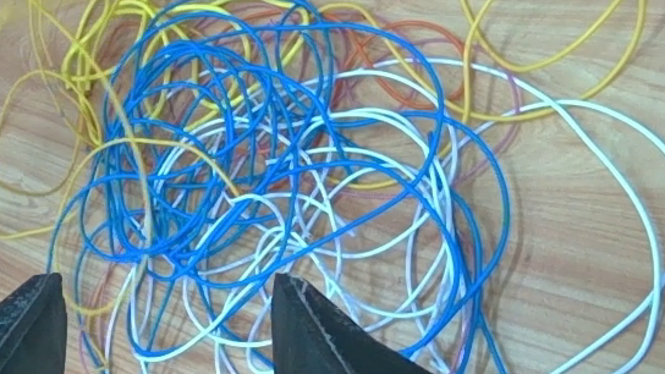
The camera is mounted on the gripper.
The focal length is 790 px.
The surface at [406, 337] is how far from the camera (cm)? About 29.9 cm.
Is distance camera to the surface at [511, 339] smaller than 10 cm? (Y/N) N
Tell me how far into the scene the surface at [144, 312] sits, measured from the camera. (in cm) The surface at [144, 312] sits about 35.5 cm away.
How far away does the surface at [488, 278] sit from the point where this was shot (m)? Somewhere near 0.288 m.
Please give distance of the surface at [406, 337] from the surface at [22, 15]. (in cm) I'd say 31.1 cm.
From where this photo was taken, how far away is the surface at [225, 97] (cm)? The depth is 33.8 cm.
